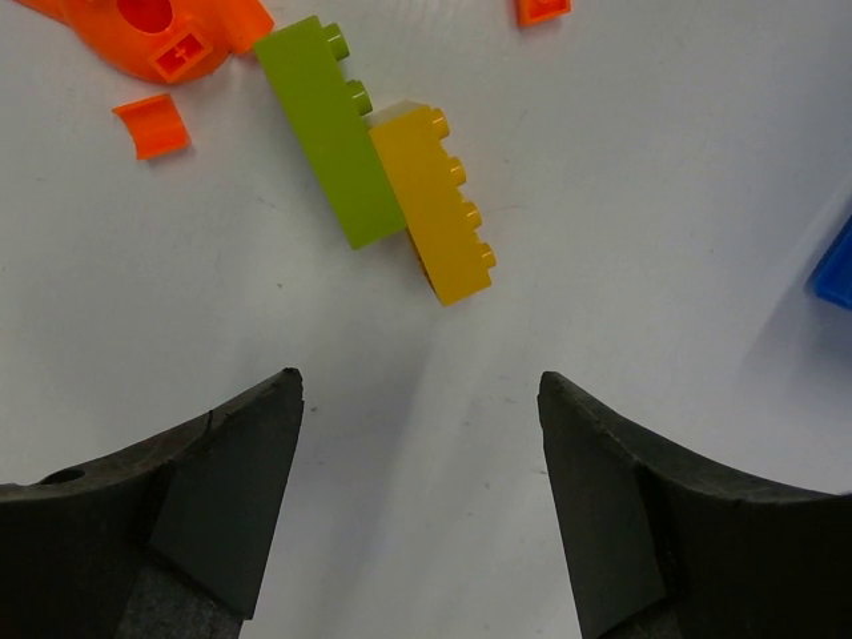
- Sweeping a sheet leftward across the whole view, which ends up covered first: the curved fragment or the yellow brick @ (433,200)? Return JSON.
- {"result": "the yellow brick"}
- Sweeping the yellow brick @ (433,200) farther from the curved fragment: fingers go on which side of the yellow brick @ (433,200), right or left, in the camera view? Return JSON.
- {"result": "left"}
